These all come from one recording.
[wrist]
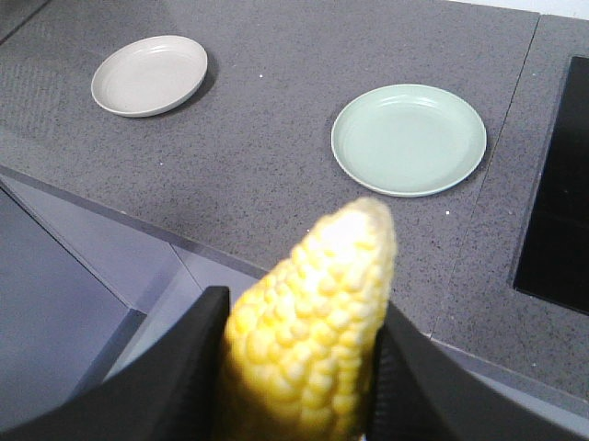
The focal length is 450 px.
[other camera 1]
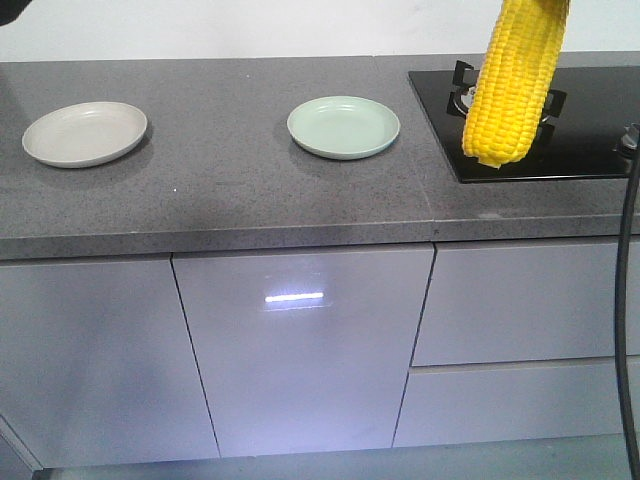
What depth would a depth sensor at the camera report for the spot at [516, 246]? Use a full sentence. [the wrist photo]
The z-distance from the camera to the spot at [516, 246] is 50.9 centimeters.
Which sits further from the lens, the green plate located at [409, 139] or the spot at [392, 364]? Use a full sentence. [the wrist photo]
Ranking the spot at [392, 364] and the green plate located at [409, 139] by depth, the farther comes out as the green plate located at [409, 139].
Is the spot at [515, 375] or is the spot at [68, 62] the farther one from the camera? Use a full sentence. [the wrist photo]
Of the spot at [515, 375] and the spot at [68, 62], the one with the larger depth is the spot at [68, 62].
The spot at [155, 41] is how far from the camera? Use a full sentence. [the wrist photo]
The range from the camera to the spot at [155, 41] is 82.2 centimeters.
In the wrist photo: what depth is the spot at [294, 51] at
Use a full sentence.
The distance between the lens and the spot at [294, 51] is 77.6 centimeters.
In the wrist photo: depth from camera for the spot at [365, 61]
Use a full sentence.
The camera sees the spot at [365, 61] at a depth of 73.3 centimeters.
